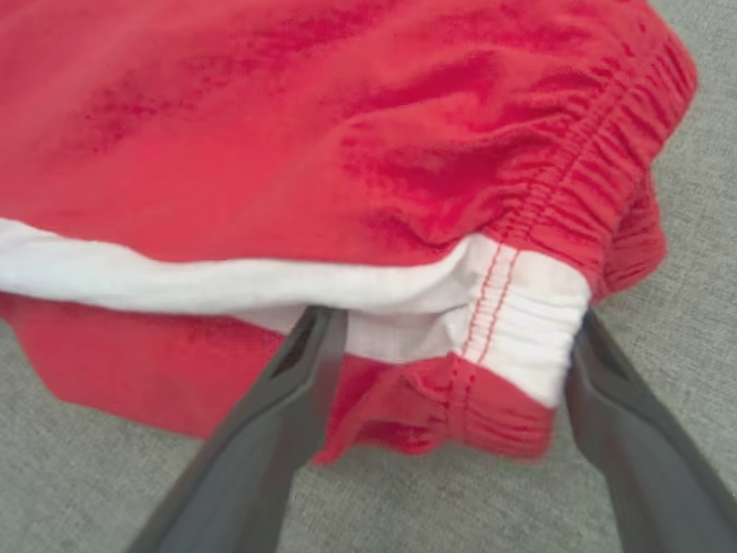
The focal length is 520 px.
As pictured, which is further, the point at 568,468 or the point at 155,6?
the point at 155,6

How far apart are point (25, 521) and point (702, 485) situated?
16.4cm

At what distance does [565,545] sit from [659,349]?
53 mm

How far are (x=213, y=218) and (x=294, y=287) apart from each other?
0.035m

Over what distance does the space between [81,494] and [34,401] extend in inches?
1.37

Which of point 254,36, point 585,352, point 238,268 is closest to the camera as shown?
point 585,352

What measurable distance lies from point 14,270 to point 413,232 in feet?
0.355

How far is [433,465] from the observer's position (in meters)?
0.127

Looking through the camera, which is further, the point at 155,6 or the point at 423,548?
the point at 155,6

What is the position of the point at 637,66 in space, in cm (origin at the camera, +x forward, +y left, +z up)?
(9.3, -5.1, 4.0)

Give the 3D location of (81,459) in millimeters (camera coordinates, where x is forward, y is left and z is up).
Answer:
(152, 78, -50)

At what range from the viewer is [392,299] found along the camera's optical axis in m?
0.097

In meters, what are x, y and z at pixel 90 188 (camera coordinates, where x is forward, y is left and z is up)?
(0.149, 0.075, 0.024)

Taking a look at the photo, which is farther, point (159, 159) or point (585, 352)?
point (159, 159)

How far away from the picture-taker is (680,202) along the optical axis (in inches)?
5.70

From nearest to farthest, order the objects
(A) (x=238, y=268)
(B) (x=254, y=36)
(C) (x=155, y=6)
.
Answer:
(A) (x=238, y=268)
(B) (x=254, y=36)
(C) (x=155, y=6)

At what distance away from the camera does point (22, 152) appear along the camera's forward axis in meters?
0.165

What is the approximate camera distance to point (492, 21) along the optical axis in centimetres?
10.4

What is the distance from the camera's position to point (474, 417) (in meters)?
0.096

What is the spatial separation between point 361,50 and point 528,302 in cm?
6.9

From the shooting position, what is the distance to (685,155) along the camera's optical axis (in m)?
0.153

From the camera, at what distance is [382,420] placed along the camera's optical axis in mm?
115

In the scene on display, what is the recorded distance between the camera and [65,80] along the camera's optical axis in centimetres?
16.5
